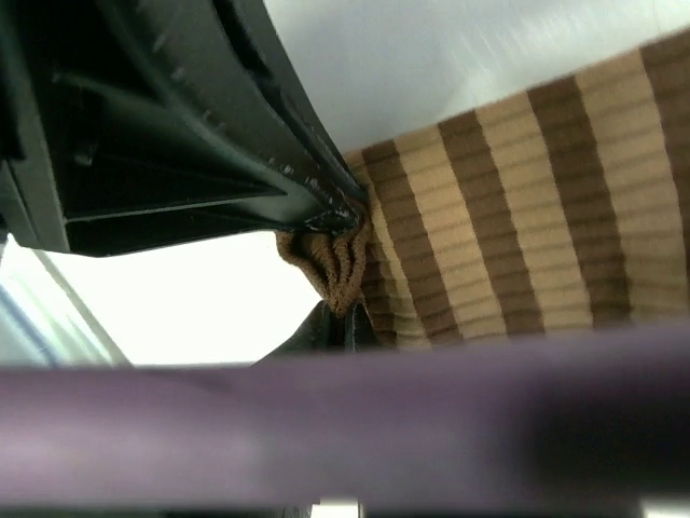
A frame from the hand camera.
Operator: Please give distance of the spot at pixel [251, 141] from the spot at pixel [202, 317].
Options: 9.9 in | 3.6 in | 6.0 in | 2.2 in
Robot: 6.0 in
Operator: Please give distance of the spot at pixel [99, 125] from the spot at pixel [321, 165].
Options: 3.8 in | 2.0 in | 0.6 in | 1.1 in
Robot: 2.0 in
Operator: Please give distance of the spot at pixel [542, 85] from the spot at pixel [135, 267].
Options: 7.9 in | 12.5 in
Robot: 7.9 in
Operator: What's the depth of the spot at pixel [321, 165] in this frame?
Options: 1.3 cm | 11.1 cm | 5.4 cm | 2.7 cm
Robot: 11.1 cm
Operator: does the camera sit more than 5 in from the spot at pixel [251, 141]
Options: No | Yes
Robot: No
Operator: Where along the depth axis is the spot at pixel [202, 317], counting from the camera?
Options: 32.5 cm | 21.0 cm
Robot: 21.0 cm
